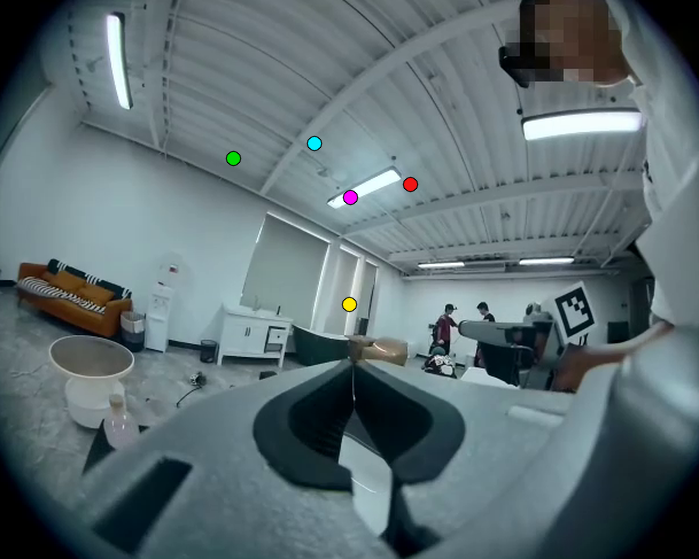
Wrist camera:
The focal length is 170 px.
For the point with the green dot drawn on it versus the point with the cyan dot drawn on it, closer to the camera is the point with the cyan dot drawn on it.
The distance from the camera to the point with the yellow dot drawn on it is 4.50 m.
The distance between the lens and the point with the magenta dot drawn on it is 2.20 m.
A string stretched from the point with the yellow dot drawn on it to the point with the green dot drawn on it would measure 3.95 m.
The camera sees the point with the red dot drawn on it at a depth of 2.17 m.
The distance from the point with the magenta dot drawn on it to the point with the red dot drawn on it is 0.86 m.
